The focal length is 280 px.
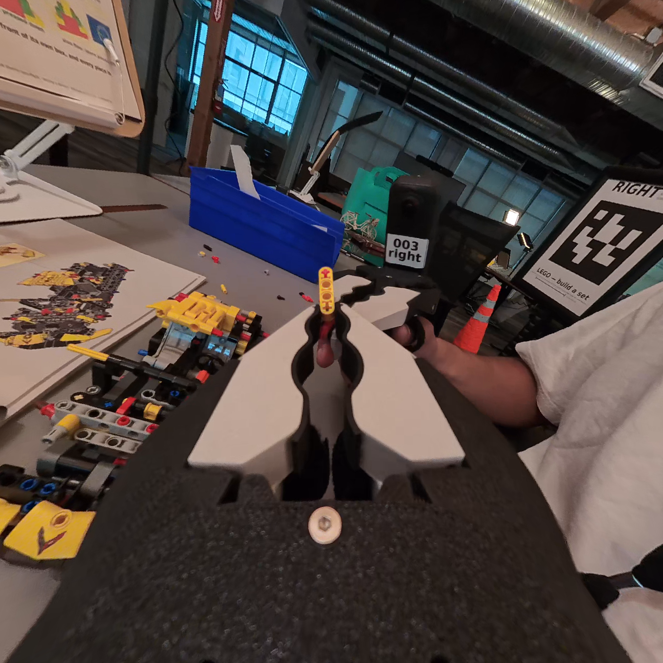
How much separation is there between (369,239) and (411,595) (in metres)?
1.334

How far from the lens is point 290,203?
677 millimetres

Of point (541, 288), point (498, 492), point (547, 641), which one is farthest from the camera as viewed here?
point (541, 288)

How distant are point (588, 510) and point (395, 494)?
0.285 m

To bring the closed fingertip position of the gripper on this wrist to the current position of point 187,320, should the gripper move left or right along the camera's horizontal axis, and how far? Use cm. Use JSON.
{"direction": "left", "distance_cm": 10.5}

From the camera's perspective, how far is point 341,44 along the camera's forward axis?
499.6 centimetres

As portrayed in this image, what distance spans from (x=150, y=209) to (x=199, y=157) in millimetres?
4192

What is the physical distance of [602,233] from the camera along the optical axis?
0.606 m

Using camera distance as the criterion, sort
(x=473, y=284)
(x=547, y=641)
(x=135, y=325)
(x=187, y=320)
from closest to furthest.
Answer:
(x=547, y=641) → (x=187, y=320) → (x=135, y=325) → (x=473, y=284)

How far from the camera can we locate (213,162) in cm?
447.7

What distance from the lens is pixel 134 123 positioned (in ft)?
1.321

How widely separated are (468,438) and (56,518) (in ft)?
0.540

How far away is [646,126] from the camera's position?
12.323ft

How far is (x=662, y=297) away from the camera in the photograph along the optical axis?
28.9 centimetres

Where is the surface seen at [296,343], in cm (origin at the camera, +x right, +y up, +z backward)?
(-1.3, -0.4, -10.3)

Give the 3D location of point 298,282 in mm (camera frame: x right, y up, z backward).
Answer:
(-62, 92, -525)

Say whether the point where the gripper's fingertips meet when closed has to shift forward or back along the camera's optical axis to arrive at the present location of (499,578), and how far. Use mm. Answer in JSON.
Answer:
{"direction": "back", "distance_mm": 109}

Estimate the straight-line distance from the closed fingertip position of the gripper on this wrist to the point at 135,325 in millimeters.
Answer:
216

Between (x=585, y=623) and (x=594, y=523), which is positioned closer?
(x=585, y=623)

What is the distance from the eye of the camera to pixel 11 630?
0.109 meters

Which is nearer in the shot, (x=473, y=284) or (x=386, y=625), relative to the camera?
(x=386, y=625)

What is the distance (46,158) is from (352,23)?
4858 millimetres

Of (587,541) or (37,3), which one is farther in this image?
(37,3)

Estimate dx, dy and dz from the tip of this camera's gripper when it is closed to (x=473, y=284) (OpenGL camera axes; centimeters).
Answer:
(239.5, 78.2, -454.7)

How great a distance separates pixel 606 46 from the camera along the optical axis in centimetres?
246.6

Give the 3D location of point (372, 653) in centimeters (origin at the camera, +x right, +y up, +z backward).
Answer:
(0.6, -4.3, -3.7)

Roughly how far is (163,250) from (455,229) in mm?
1313
